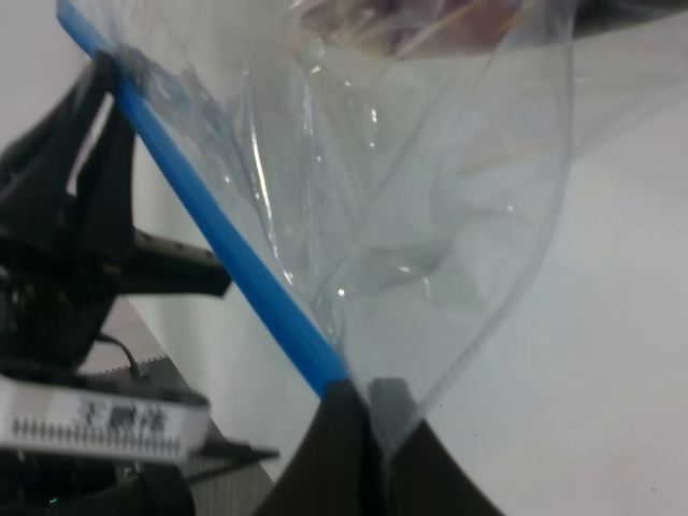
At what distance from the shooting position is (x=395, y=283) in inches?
12.43

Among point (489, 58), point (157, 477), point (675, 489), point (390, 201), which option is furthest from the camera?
point (157, 477)

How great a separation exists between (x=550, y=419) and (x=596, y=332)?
0.140ft

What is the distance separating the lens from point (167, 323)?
619mm

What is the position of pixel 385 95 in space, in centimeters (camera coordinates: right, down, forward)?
(2.0, -7.8, 30.4)

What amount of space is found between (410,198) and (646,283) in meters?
0.122

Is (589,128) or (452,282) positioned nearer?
(589,128)

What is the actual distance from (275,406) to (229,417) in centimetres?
9.1

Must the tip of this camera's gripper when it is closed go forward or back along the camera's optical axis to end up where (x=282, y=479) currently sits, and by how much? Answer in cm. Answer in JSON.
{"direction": "back", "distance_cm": 3.5}

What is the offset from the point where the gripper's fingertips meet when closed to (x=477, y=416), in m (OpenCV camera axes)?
(0.054, 0.036, 0.159)

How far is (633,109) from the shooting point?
0.667 feet

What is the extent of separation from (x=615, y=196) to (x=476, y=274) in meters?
0.078

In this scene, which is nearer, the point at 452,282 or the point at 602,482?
the point at 602,482

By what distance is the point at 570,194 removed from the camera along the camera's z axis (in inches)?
9.00

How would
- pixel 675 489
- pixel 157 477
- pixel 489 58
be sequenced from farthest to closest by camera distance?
pixel 157 477 > pixel 489 58 > pixel 675 489

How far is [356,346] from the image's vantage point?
0.330m

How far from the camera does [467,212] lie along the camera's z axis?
0.903 ft

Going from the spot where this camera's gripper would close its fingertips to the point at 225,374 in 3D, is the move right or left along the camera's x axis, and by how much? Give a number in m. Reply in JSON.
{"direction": "left", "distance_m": 0.097}

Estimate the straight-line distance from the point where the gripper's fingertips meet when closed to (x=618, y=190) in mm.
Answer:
133

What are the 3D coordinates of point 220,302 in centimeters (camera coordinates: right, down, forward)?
(-9.3, 3.1, 49.9)

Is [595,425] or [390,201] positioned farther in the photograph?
[390,201]

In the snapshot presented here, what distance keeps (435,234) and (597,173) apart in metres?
0.089

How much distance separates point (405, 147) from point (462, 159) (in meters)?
0.035

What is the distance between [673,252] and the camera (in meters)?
0.196

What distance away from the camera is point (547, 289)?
239 mm

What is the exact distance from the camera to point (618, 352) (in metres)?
0.217

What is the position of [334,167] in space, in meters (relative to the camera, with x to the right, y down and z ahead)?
(-0.004, -0.049, 0.332)
